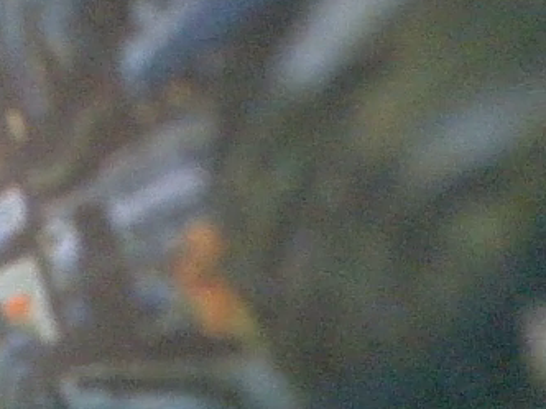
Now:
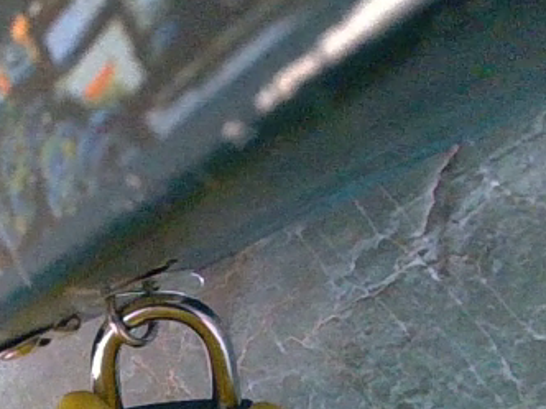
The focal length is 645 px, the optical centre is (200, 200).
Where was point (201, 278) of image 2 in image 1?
hidden
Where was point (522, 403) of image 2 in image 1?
out of view
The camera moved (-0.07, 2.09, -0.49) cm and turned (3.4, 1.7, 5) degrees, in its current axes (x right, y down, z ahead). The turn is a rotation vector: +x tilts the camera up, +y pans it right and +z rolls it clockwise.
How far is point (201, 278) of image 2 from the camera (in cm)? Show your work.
Same point in image 1: hidden, so can't triangulate
Estimated depth ≈ 14.8 cm
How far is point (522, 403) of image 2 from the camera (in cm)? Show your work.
Same point in image 1: out of view, so can't triangulate
Estimated depth ≈ 9.7 cm
